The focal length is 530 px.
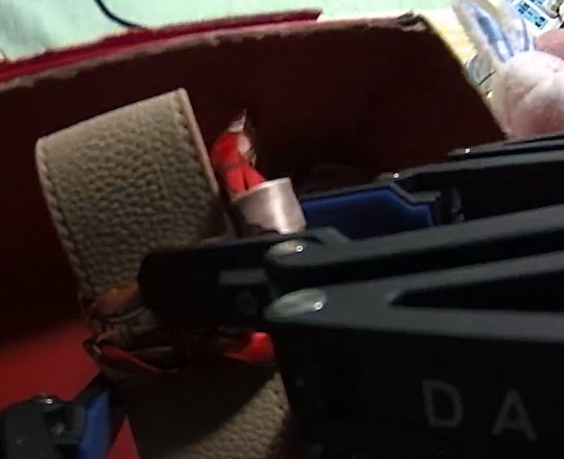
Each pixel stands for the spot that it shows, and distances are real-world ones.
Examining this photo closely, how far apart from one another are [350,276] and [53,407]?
6.8cm

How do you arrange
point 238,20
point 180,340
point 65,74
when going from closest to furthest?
point 180,340, point 65,74, point 238,20

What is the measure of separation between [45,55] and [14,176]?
0.052m

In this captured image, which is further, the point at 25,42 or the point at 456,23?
the point at 456,23

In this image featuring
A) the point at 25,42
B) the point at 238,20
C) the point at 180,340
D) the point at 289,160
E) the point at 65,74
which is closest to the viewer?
the point at 180,340

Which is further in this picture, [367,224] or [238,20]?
[238,20]

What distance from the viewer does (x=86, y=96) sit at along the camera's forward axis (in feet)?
0.551

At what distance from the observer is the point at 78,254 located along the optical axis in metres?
0.128

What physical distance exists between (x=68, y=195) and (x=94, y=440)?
0.062 metres

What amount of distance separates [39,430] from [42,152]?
0.075 m

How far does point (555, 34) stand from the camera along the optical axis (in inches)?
13.04

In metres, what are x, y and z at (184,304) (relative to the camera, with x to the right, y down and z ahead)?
(-0.020, 0.015, 0.107)

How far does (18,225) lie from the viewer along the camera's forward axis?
0.207m

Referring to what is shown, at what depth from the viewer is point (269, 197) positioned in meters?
0.119

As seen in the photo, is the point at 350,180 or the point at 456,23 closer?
the point at 350,180

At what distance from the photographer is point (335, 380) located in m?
0.059

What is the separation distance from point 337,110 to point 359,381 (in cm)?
21.0

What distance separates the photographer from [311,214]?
0.436 feet

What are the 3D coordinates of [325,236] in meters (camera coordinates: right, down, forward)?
(0.008, 0.001, 0.096)

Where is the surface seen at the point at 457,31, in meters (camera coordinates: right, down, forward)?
(0.168, -0.183, 0.451)

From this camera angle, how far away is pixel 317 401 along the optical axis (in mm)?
62

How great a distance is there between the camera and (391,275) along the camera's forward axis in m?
0.073

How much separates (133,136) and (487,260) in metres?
0.092
